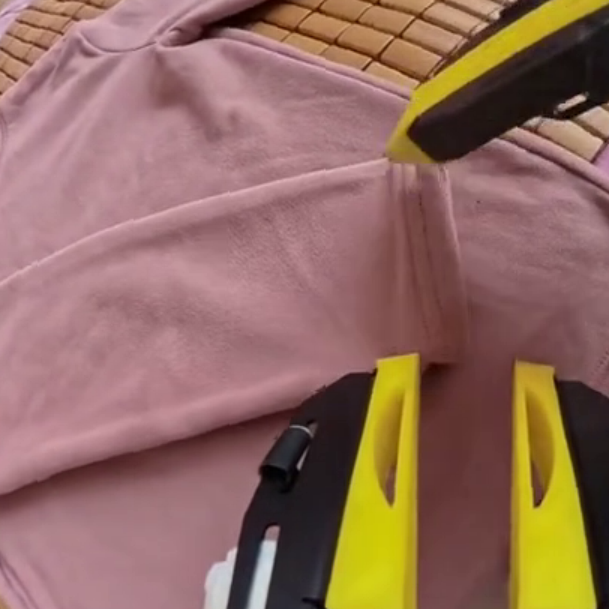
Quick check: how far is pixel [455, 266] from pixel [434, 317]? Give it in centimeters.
3.2

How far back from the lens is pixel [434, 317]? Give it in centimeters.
23.1

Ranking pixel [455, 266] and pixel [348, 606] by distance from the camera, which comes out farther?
pixel [455, 266]

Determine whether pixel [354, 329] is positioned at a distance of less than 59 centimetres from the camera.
yes

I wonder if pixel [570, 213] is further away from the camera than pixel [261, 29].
no

